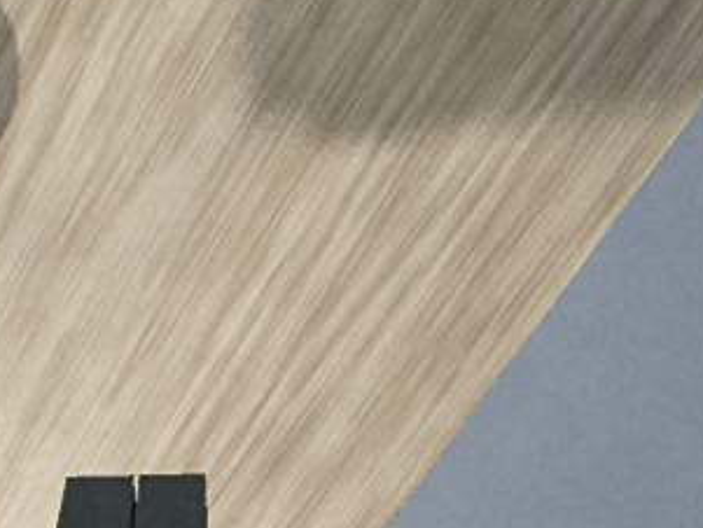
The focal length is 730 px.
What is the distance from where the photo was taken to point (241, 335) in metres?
0.30

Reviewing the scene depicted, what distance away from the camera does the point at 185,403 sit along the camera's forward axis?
302 mm

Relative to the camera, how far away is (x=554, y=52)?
32.1 centimetres

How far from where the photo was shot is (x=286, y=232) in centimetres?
30.3

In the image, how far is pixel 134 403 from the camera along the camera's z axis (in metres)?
0.30

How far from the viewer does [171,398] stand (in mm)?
300

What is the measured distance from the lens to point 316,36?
296 millimetres

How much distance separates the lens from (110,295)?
28.7 cm
